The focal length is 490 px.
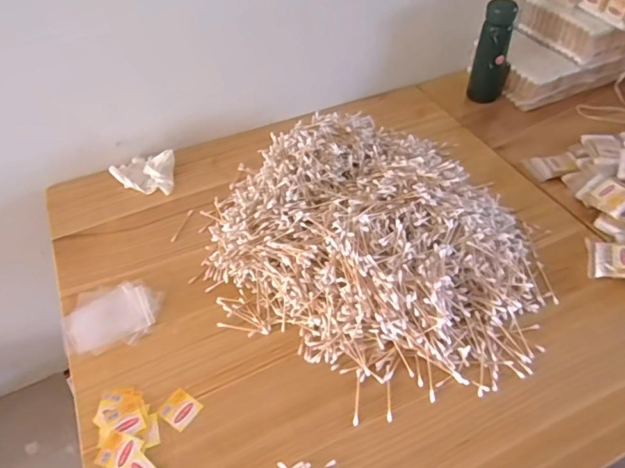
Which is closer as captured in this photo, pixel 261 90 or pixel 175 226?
pixel 175 226

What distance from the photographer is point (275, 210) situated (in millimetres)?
755

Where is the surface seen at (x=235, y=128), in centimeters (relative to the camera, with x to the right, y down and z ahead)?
(-20.9, -28.5, 134.1)

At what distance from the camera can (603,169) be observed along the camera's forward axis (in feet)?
2.783

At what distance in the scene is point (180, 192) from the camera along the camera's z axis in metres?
0.931

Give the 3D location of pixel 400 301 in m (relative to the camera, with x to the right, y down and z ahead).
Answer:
(0.115, 0.088, 0.646)

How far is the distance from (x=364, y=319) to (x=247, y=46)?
85.0 centimetres

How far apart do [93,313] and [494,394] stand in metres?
0.568

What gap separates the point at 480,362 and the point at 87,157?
0.829 metres

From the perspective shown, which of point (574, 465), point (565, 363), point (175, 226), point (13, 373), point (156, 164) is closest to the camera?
point (574, 465)

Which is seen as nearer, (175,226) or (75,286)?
(75,286)

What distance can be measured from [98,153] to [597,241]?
0.934 m

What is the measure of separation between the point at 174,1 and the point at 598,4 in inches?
36.56

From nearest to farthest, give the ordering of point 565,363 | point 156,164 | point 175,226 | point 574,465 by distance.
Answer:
point 574,465, point 565,363, point 175,226, point 156,164

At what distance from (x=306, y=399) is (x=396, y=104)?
2.455 feet

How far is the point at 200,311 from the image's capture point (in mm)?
732

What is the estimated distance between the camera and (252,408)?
62.4 centimetres

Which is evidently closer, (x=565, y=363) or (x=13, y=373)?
(x=565, y=363)

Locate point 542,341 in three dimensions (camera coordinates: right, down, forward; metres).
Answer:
(0.312, 0.147, 0.673)

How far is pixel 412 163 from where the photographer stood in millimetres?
787

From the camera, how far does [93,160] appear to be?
3.272 ft

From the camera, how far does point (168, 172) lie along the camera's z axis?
3.138 ft

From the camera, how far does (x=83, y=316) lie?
72.6 cm
